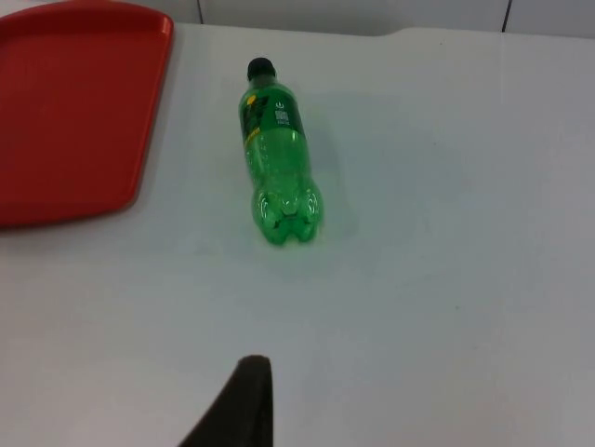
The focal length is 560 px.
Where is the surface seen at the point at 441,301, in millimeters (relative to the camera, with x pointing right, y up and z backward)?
(117, -50, -462)

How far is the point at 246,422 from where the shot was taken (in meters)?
0.085

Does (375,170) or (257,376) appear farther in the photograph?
(375,170)

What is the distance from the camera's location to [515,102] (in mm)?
619

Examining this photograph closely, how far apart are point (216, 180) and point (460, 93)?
291 mm

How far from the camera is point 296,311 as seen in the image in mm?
462

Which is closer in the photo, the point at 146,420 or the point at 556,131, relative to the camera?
the point at 146,420

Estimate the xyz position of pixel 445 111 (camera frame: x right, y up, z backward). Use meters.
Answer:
(0.161, 0.139, -0.616)

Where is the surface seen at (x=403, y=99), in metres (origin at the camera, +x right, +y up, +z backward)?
(0.119, 0.157, -0.634)

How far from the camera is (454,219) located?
0.517 m

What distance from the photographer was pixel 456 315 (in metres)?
0.453

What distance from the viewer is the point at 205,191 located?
555 millimetres

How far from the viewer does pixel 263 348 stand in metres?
0.441

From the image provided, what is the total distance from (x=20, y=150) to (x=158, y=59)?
7.82 inches

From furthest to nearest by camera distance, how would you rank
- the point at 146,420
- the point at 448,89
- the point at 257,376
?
the point at 448,89 → the point at 146,420 → the point at 257,376

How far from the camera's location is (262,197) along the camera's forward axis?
48.9cm

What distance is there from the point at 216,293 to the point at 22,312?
6.30 inches

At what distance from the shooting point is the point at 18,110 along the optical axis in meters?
0.643

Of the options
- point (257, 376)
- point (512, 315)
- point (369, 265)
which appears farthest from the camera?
point (369, 265)

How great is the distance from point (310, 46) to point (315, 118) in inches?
5.58

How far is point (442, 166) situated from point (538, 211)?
0.324 feet

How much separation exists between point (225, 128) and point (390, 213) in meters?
0.210

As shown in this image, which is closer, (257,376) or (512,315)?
(257,376)
